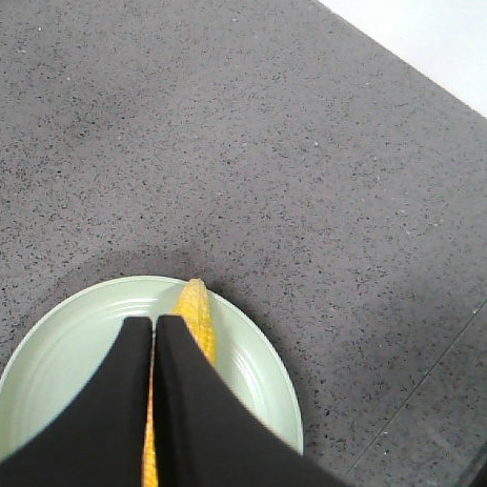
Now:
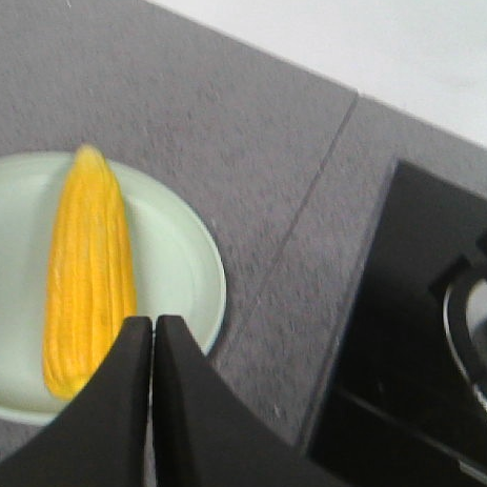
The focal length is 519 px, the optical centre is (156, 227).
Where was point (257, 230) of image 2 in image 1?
[365, 389]
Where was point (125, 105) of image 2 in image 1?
[263, 188]
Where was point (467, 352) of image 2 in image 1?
out of view
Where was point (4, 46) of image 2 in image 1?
[153, 94]
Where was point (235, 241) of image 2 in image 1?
[335, 398]
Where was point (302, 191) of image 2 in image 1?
[439, 342]
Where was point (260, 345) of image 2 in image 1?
out of view
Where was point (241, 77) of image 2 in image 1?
[417, 152]
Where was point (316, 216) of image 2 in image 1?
[445, 380]
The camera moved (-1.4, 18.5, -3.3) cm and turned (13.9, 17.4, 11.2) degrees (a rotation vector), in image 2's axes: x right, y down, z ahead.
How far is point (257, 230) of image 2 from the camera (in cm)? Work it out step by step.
In image 1: (365, 389)
Lens distortion: small
Without the rotation = (365, 389) rotated by (-13.9, -17.4, -11.2) degrees = (249, 489)
Parallax in y = 489 - 230 = 259 px
Pixels from centre = 489 - 227 = 262 px
Depth = (focal length × move down - pixels from centre × move ahead) / parallax = (519 × 18.5 - 262 × (-3.3)) / 259 = (9601.5 - (-864.6)) / 259 = 10466.1 / 259 = 40.4 cm
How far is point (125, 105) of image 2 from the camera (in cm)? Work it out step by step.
In image 1: (263, 188)
Lens distortion: small
Without the rotation = (263, 188) rotated by (-13.9, -17.4, -11.2) degrees = (107, 310)
Parallax in y = 310 - 105 = 205 px
Pixels from centre = 310 - 227 = 83 px
Depth = (focal length × move down - pixels from centre × move ahead) / parallax = (519 × 18.5 - 83 × (-3.3)) / 205 = (9601.5 - (-273.9)) / 205 = 9875.4 / 205 = 48.2 cm
